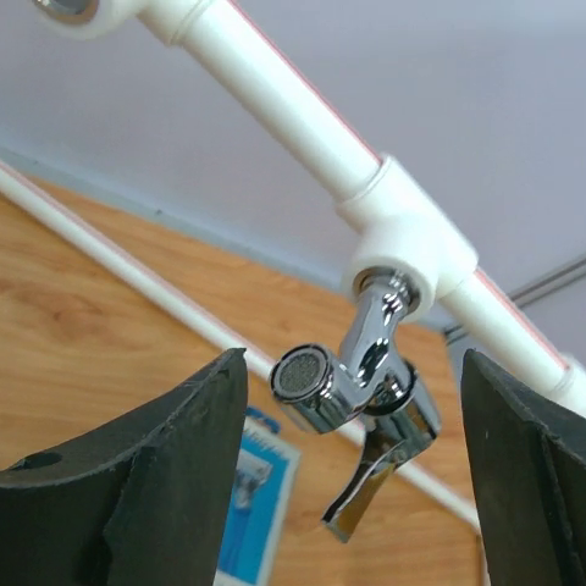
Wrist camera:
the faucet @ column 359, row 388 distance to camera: 17 cm
